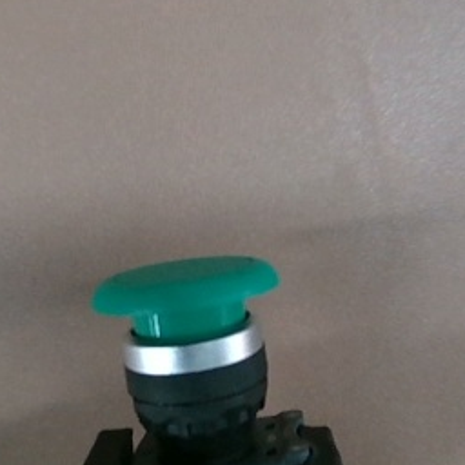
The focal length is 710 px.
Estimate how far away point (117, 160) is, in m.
0.208
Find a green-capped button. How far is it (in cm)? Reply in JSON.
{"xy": [177, 302], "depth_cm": 13.7}
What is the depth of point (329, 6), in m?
0.205
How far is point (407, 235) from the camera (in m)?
0.206
